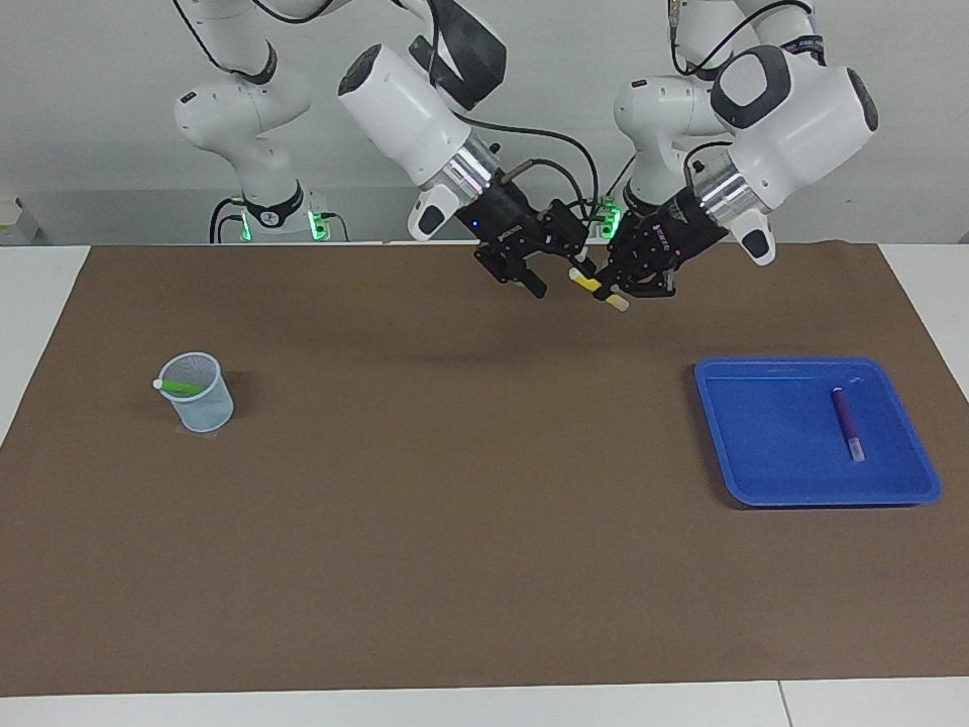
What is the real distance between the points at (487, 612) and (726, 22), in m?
1.005
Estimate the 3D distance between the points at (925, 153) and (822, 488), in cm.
153.0
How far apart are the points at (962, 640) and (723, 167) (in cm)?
71.4
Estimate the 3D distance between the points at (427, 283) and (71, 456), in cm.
65.1
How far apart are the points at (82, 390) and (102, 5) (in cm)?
99.2
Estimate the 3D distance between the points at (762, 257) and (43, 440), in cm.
105.7
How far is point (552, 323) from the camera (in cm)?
113.0
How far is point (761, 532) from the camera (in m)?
0.902
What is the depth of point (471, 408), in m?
1.020
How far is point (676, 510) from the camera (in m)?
0.925
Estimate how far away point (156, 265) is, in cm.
119.2
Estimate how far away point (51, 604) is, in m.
0.833
